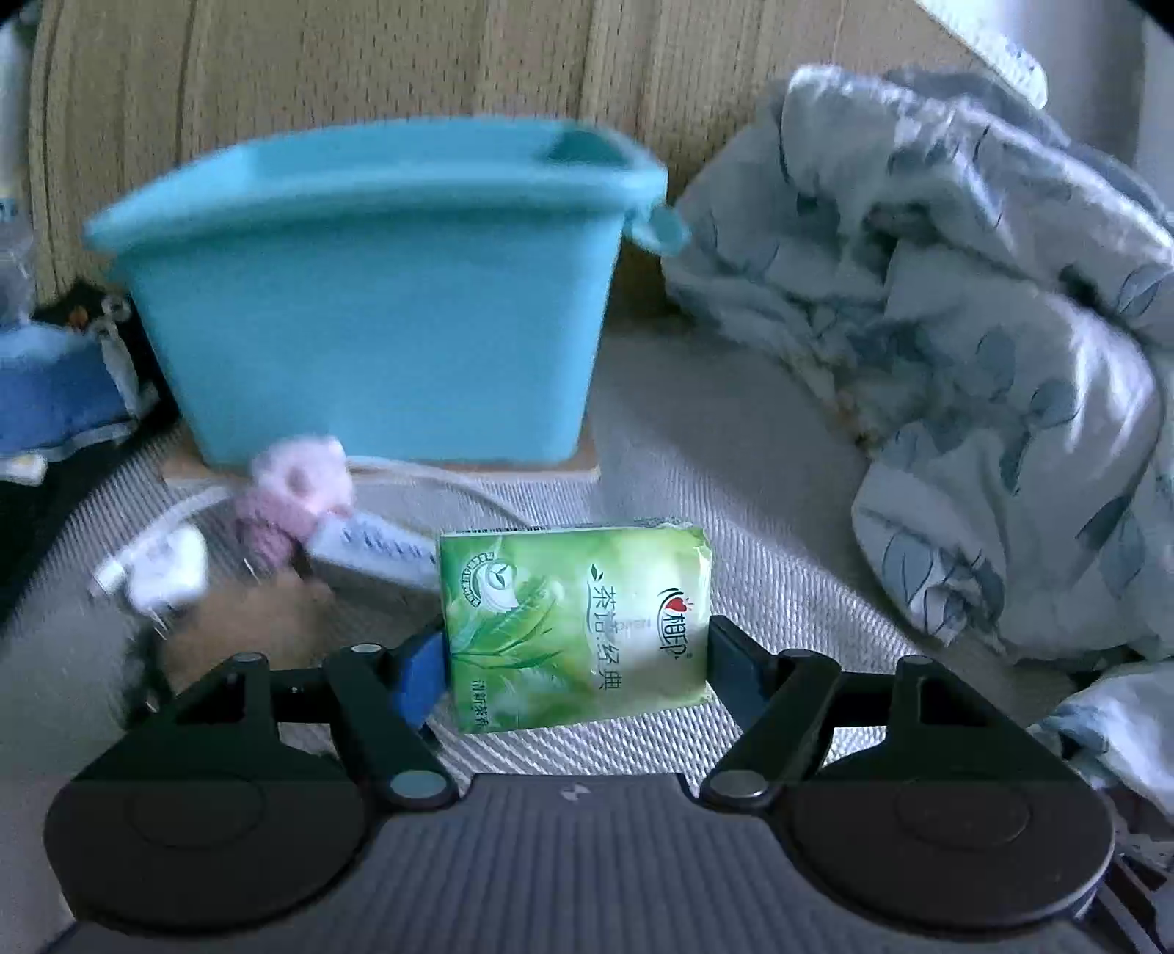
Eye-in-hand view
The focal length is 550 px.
Does the green tissue pack at (577, 624) have a width larger than 130 mm? Write 1 for yes and 0 for no. 0
From the camera, how far is the leaf-print quilt at (963, 276)? Report lengths in mm. Number only. 209
whats closer to the camera the teal bin at (401, 289) or the green tissue pack at (577, 624) green tissue pack
Depth reading at the pink plush at (303, 481)? Report lengths in mm. Number only. 209
